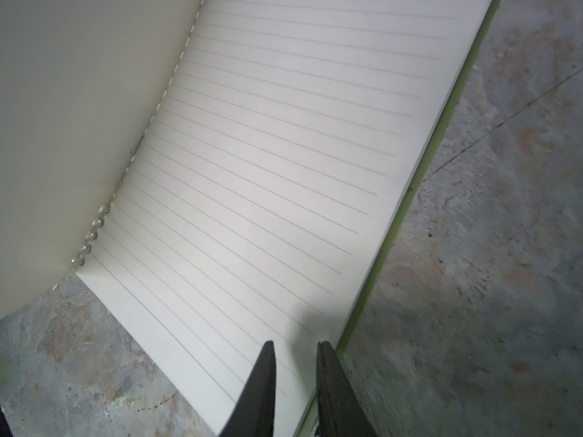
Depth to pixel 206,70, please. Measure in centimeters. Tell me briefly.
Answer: Somewhere near 15.6 centimetres.
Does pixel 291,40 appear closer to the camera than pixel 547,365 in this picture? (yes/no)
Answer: no
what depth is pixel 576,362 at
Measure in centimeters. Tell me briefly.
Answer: Pixel 576,362 sits about 8.5 centimetres away.
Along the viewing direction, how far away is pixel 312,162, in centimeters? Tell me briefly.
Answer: The depth is 12.3 centimetres.
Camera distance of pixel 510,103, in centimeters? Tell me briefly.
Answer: 10.3 centimetres.
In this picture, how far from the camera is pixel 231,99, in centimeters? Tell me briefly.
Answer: Approximately 14.5 centimetres.
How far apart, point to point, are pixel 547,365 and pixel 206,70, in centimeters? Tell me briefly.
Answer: ~21.2 centimetres
